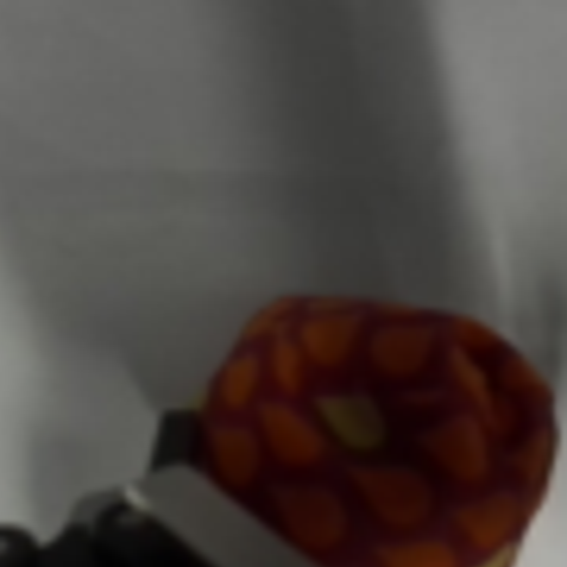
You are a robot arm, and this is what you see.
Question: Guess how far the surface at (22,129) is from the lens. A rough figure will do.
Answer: about 16 centimeters

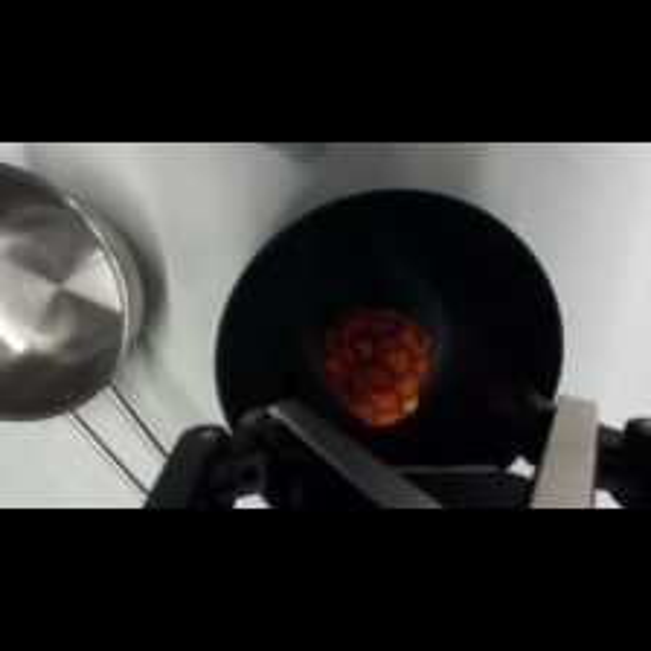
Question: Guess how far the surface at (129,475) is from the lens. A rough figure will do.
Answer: about 20 centimeters

